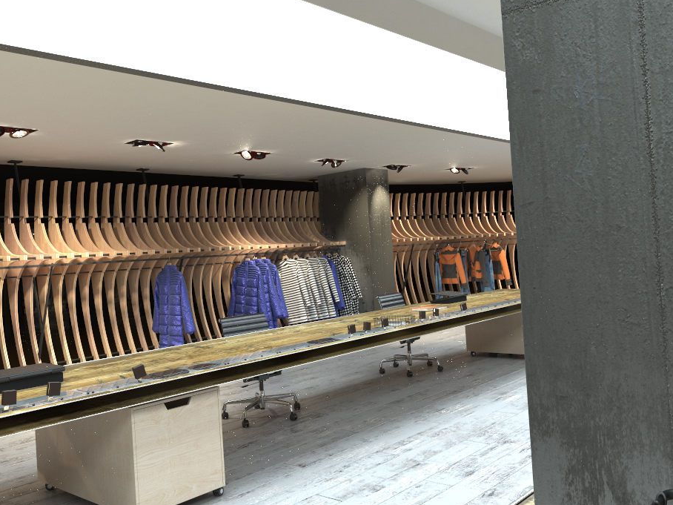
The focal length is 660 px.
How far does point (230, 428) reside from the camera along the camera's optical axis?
531cm

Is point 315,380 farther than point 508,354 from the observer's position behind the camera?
No

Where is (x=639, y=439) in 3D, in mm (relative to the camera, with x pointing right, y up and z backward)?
(419, -258, -910)

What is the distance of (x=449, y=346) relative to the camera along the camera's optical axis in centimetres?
887

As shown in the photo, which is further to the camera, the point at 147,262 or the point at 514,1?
the point at 147,262

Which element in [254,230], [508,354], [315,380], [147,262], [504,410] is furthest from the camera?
[254,230]

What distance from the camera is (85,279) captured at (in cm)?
871

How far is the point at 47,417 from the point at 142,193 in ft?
21.7

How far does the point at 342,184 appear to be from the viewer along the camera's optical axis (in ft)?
37.8

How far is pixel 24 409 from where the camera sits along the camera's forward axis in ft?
9.60

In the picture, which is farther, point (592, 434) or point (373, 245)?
point (373, 245)

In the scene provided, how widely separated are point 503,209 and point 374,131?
54.5 feet

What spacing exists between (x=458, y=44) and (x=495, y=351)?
4.59 metres

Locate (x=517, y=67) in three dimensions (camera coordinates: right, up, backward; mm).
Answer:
(279, 285, -1005)

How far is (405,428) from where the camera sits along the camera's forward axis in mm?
4988

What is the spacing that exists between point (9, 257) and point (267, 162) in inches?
154

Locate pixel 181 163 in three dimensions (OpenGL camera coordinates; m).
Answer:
(-2.22, 1.27, -9.41)

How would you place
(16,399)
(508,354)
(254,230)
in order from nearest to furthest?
(16,399) → (508,354) → (254,230)

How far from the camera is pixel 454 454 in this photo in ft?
14.1

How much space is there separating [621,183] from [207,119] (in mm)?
6039

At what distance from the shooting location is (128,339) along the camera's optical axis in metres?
9.09

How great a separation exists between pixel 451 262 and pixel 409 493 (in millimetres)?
9996

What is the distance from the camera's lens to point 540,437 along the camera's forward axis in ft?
3.30
